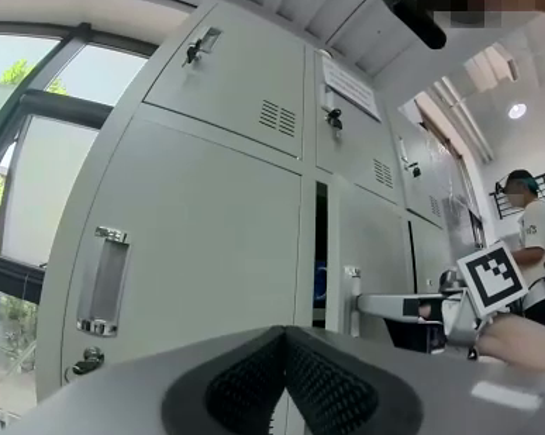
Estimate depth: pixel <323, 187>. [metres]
about 0.357 metres

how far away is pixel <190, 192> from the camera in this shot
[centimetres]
about 25.2 centimetres

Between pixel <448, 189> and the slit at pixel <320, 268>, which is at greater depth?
pixel <448, 189>

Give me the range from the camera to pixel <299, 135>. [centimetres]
about 36.9 centimetres

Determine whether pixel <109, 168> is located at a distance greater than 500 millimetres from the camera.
no

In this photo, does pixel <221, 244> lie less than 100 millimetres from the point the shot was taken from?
no

